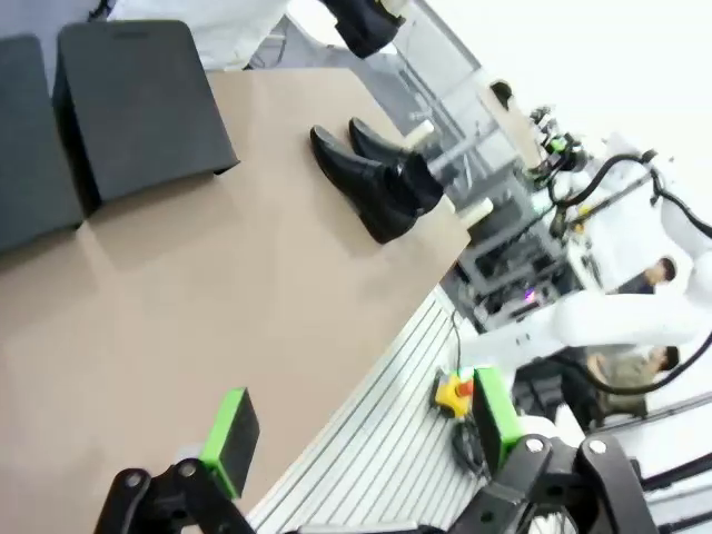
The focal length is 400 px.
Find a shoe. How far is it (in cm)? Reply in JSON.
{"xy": [372, 184], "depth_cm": 72.5}
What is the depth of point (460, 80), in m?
3.62
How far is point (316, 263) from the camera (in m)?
0.64
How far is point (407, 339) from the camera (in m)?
0.94
